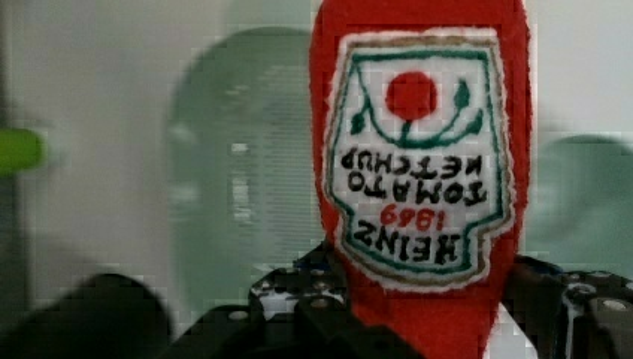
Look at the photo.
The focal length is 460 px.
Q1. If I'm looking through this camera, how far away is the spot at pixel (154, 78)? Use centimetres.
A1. roughly 37.9 centimetres

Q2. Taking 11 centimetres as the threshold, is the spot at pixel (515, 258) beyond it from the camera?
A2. yes

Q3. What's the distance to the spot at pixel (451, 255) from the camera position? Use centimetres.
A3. roughly 13.6 centimetres

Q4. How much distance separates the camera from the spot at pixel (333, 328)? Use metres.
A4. roughly 0.096 metres

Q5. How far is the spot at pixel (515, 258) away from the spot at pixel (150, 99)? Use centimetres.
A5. roughly 32.1 centimetres

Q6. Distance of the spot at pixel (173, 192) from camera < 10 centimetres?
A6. no

